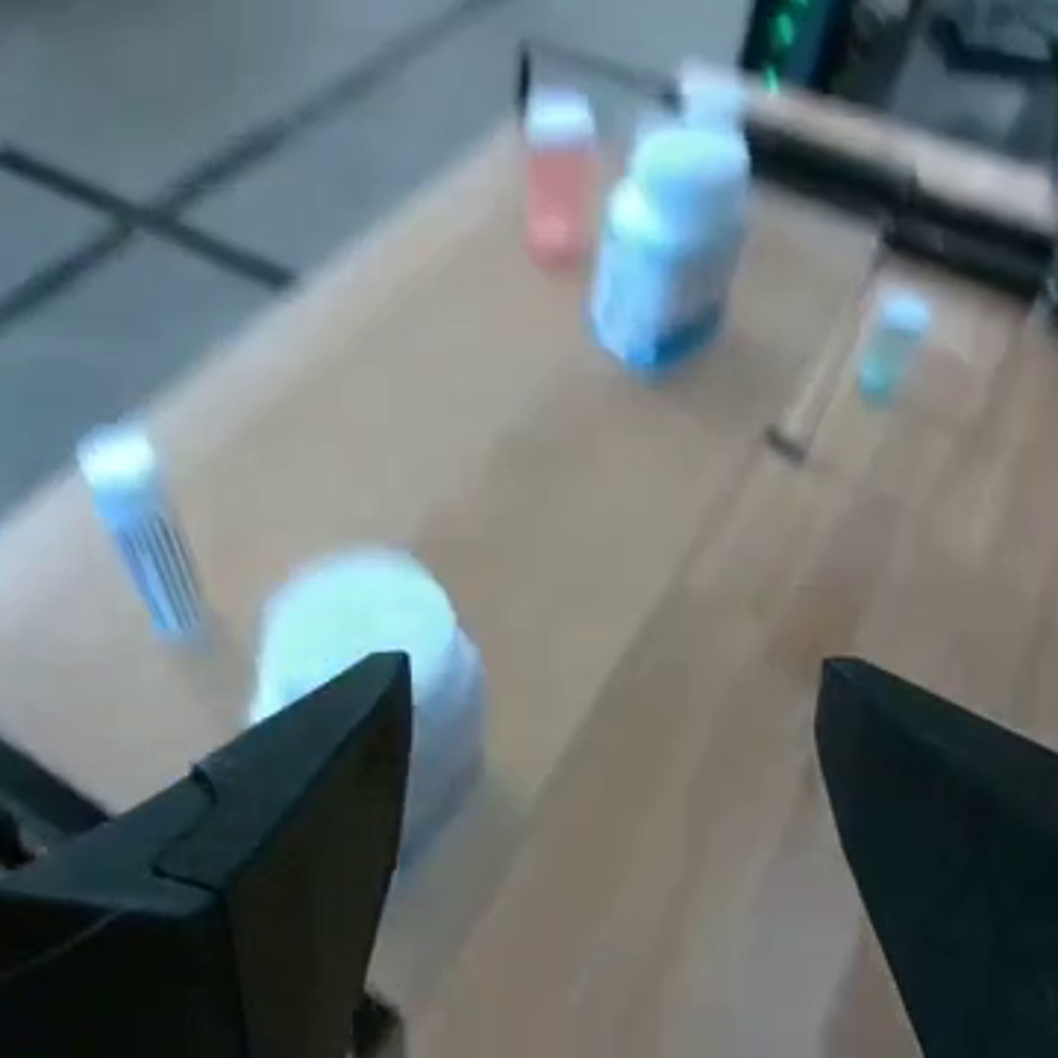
Prompt: How much is the width of the white bottle @ column 680, row 195? Answer in a sentence.
Response: The white bottle @ column 680, row 195 has a width of 5.0 centimeters.

Prompt: How much length does the white bottle @ column 680, row 195 have? Answer in a sentence.
Response: The real-world length of the white bottle @ column 680, row 195 comes to approximately 9.1 centimeters.

Prompt: Can you tell me which is farther away, the slim vial @ column 562, row 136 or the white bottle @ column 680, row 195? Answer in a sentence.
Response: Between the slim vial @ column 562, row 136 and the white bottle @ column 680, row 195, the more distant from the lens is the slim vial.

